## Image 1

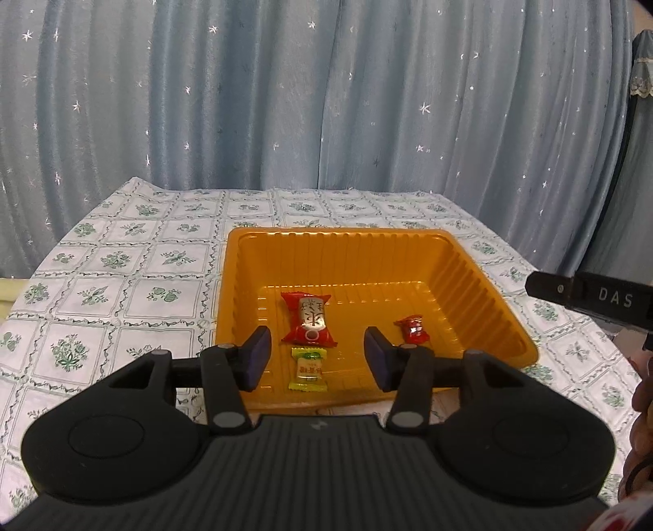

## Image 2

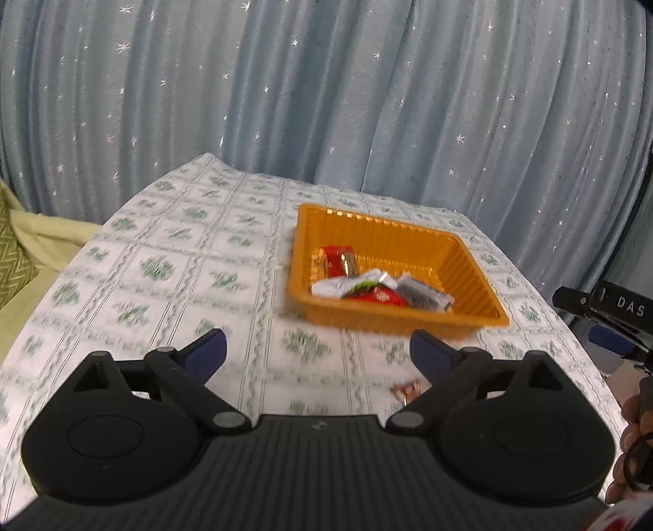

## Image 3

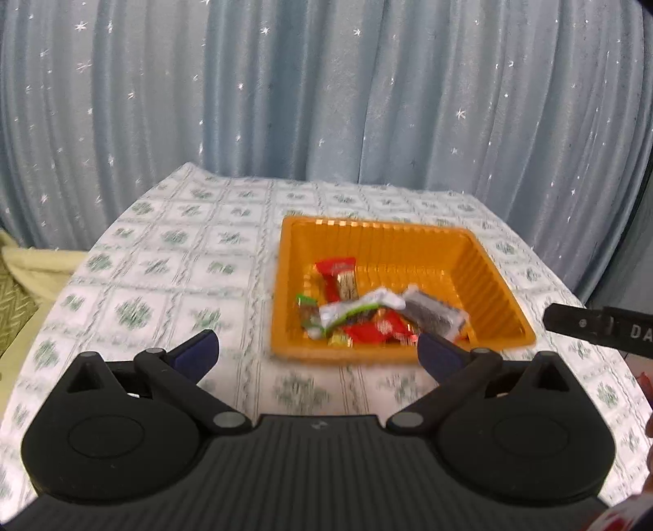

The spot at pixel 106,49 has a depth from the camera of forty-eight centimetres.
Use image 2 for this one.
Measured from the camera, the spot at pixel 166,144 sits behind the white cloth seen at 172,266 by thirty-six centimetres.
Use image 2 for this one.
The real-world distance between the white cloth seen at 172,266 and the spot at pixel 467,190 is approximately eighty-two centimetres.
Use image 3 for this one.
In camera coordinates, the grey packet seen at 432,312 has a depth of thirty-three centimetres.
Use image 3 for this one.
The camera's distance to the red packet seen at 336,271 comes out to thirty-five centimetres.
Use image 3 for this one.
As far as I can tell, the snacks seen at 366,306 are thirty-three centimetres from the camera.
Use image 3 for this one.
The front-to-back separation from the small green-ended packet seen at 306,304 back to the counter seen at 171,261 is eight centimetres.
